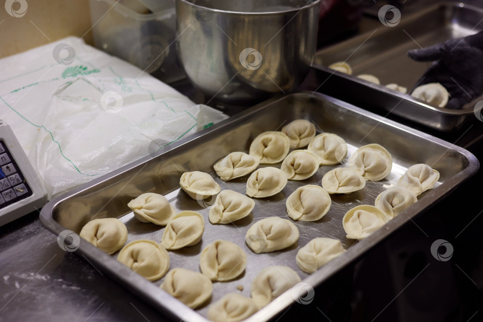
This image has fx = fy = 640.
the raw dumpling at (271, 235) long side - 0.05 metres
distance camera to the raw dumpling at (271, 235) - 0.63 metres
